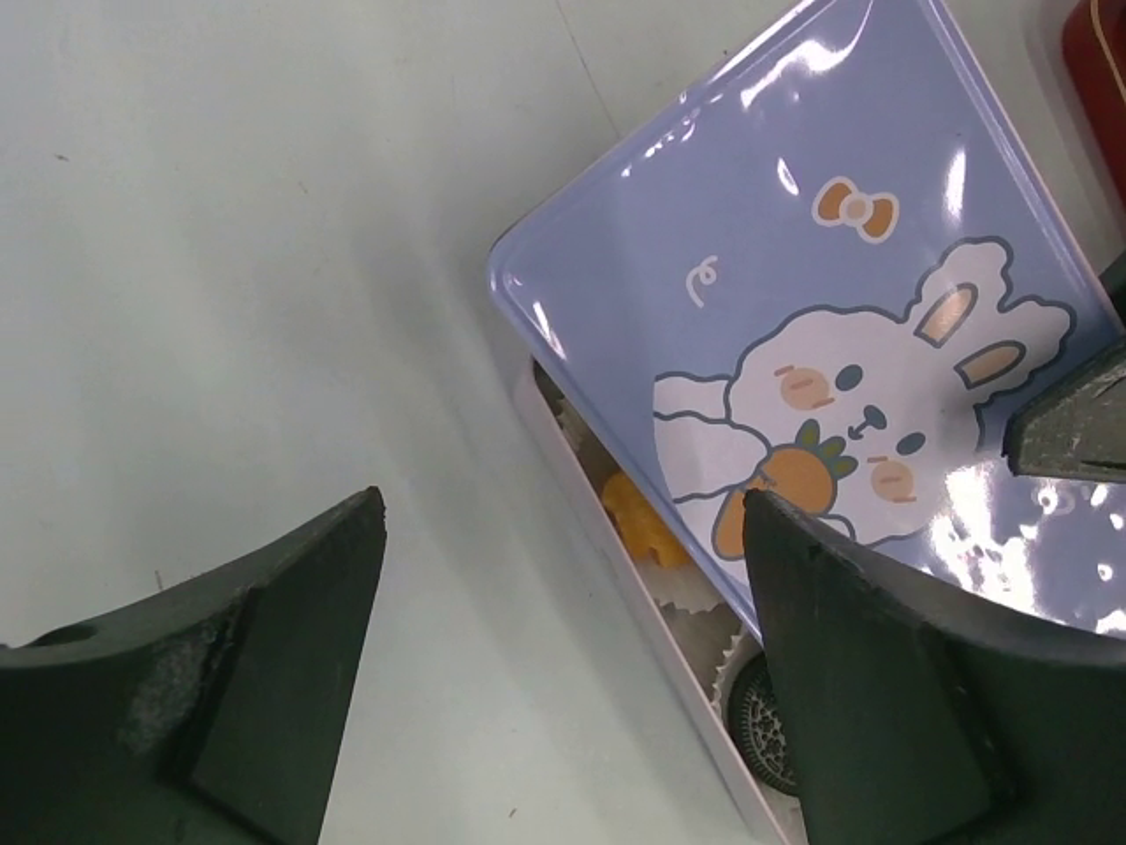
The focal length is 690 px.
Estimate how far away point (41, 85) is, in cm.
20.7
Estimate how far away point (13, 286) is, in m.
0.202
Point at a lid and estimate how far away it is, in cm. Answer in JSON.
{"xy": [803, 294], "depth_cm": 16.3}
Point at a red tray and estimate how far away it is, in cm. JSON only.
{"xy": [1093, 74], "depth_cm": 26.7}
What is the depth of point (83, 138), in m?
0.208
